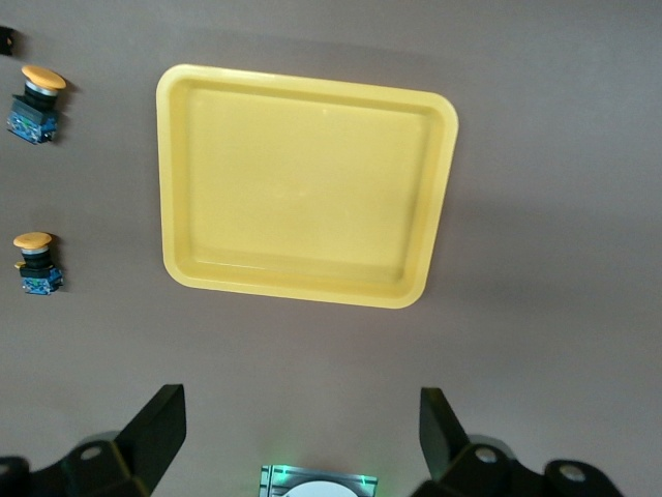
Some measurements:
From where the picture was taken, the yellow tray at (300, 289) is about 520 millimeters away.
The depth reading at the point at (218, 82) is 436 millimeters.
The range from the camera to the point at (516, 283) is 532 millimeters.
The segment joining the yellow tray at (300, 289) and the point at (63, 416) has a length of 460 millimeters.
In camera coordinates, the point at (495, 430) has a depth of 622 millimeters.
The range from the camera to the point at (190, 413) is 625 millimeters.
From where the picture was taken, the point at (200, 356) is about 586 millimeters away.
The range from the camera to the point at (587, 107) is 453 millimeters.
